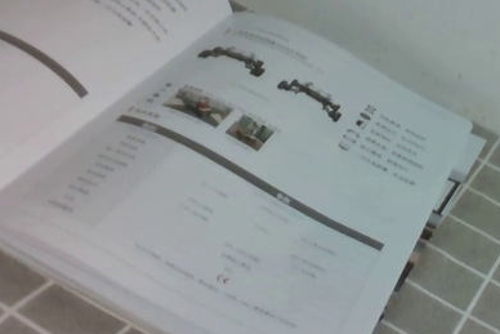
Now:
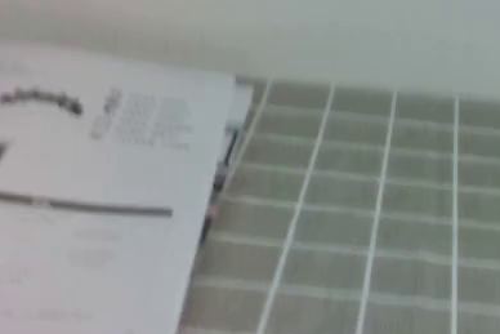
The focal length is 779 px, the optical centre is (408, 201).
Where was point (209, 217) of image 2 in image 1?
[411, 262]
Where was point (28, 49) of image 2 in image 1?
[312, 40]
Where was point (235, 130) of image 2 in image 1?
[457, 181]
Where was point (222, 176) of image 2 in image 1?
[433, 224]
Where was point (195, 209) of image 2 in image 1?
[401, 251]
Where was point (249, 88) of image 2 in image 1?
[482, 141]
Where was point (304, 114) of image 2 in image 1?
out of view
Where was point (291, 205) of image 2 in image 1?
[482, 275]
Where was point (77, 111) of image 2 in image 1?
[335, 119]
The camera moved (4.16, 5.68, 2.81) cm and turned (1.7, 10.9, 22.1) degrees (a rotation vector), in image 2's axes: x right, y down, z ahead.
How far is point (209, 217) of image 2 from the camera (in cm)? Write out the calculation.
Same point in image 1: (411, 262)
Lens distortion: small
With the camera's turn undone = (411, 262) rotated by (-1.7, -10.9, -22.1) degrees = (292, 309)
Shift in y = 309 - 217 = 92 px
Pixels from centre = 309 - 201 = 108 px
Depth = (focal length × move down - pixels from centre × move ahead) / shift = (779 × 5.68 - 108 × 2.81) / 92 = (4424.72 - 303.48) / 92 = 4121.24 / 92 = 44.8 cm
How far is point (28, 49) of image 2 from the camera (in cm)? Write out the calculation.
Same point in image 1: (312, 40)
Lens distortion: small
With the camera's turn undone = (312, 40) rotated by (-1.7, -10.9, -22.1) degrees = (108, 135)
Shift in y = 135 - 49 = 86 px
Pixels from centre = 135 - 201 = -66 px
Depth = (focal length × move down - pixels from centre × move ahead) / shift = (779 × 5.68 - (-66) × 2.81) / 86 = (4424.72 - (-185.46)) / 86 = 4610.18 / 86 = 53.6 cm
